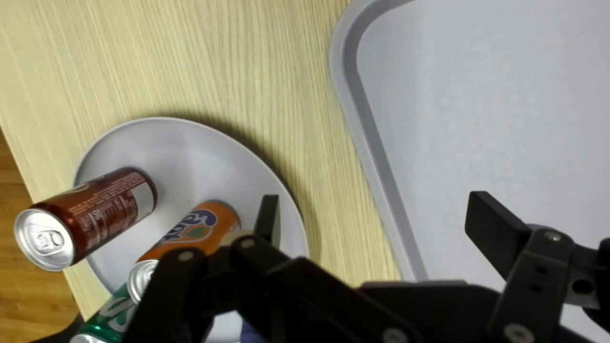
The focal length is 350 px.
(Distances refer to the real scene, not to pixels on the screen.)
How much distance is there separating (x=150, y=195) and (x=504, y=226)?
0.320 metres

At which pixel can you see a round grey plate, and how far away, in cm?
[191, 147], 33.7 cm

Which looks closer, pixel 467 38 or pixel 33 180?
pixel 467 38

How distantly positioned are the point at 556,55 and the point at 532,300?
9.58 inches

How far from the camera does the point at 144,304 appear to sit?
8.5 cm

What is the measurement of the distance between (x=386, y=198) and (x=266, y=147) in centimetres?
11.9

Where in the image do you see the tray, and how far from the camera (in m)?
(477, 95), 0.271 m

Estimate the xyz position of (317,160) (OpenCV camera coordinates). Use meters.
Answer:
(0.008, -0.006, 0.319)

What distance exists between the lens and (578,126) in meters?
0.264

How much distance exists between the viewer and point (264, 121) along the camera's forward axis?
12.47 inches

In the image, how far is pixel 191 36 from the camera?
0.305 metres

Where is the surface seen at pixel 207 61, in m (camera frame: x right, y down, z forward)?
(-0.089, -0.095, 0.309)

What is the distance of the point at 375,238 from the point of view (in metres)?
0.333

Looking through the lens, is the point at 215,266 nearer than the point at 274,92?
Yes

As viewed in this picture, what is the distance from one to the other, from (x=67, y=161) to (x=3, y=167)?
1.388m

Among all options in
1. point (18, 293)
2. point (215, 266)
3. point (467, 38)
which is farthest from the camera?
point (18, 293)

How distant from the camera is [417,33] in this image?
0.265 m

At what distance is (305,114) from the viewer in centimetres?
30.7

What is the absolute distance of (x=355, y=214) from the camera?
1.081 ft
